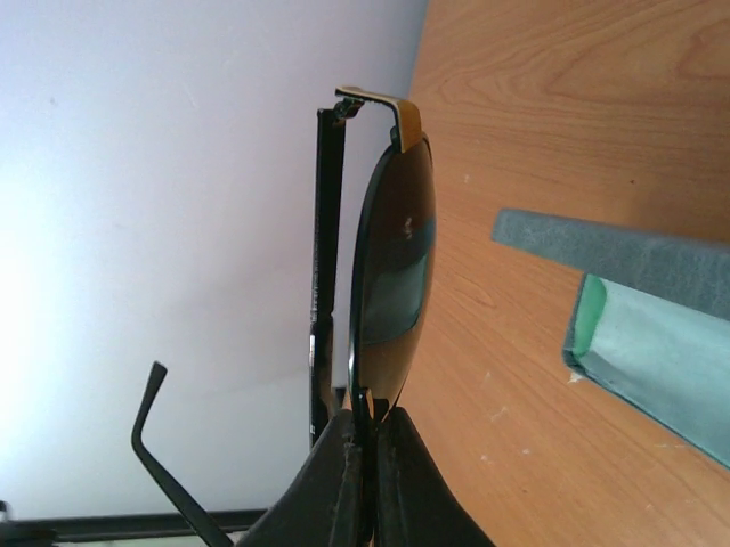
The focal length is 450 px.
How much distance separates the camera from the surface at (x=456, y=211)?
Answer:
Roughly 43.7 cm.
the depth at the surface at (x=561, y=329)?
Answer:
The camera is 28.2 cm from the surface at (x=561, y=329).
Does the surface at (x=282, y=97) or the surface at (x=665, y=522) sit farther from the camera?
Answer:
The surface at (x=282, y=97) lies farther out.
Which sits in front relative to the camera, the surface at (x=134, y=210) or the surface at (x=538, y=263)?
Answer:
The surface at (x=538, y=263) is closer to the camera.
